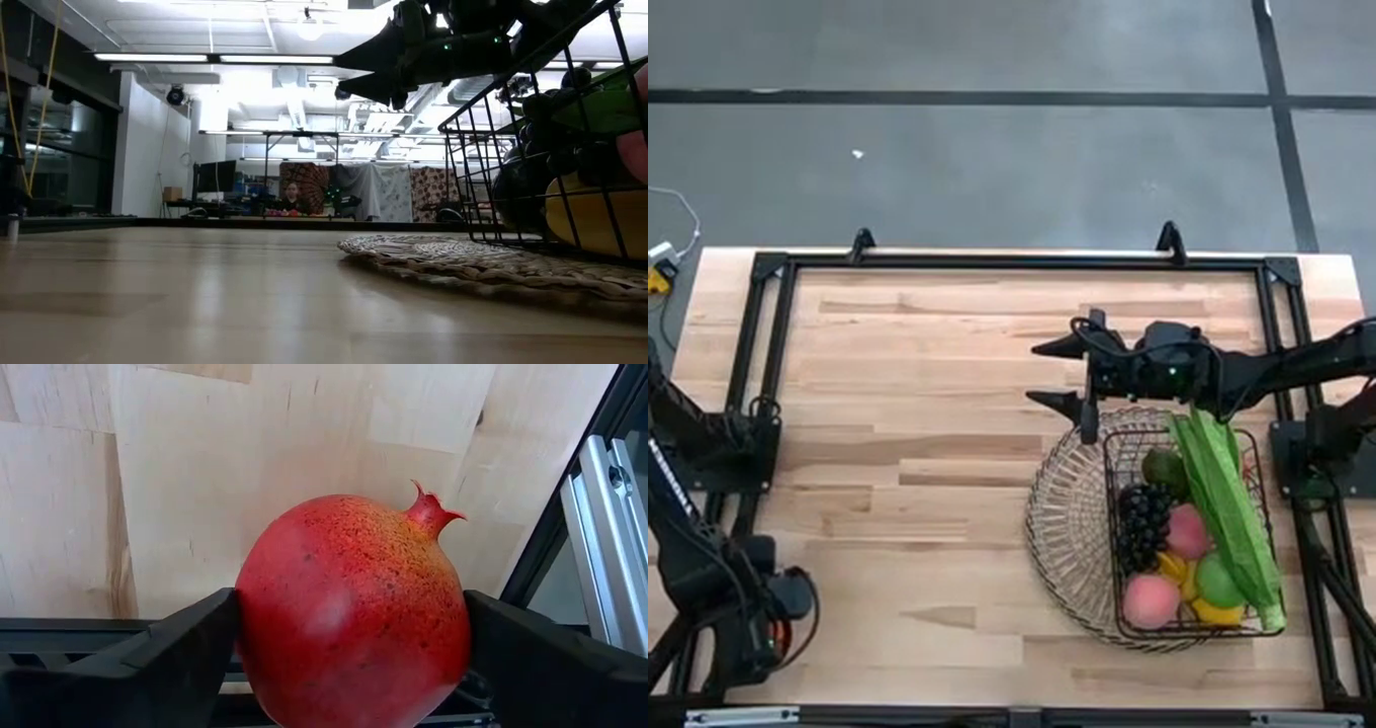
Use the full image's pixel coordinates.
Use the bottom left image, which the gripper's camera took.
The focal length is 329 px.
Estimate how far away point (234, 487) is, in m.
0.12
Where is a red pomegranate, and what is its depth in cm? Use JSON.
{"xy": [354, 616], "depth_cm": 7.8}
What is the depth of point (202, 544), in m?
0.13
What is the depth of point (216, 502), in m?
0.12
